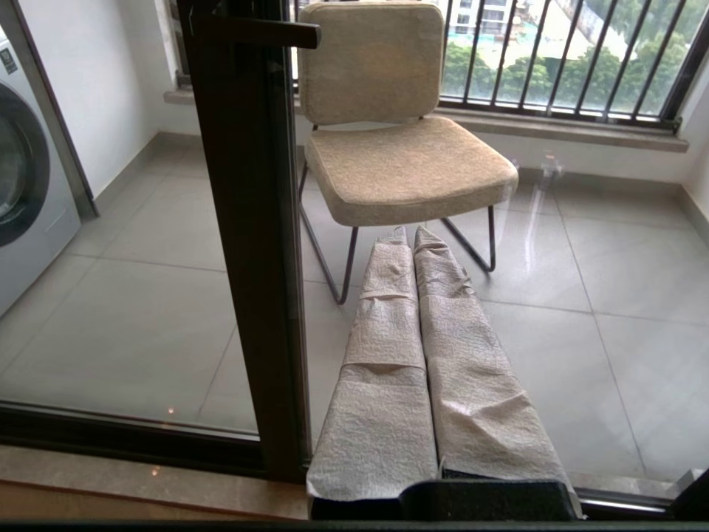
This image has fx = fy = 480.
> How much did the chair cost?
The photo gives no way to tell what the chair cost.
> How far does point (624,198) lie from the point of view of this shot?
2.09 m
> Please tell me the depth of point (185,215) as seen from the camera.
1.97 m
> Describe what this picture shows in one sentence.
Two gripper fingers wrapped in pale, wrinkled material reach past a dark-framed glass door toward a beige padded chair on a tiled balcony, with a front-loading washing machine at the left and greenery beyond the railing.
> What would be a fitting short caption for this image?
Gripper facing a beige balcony chair
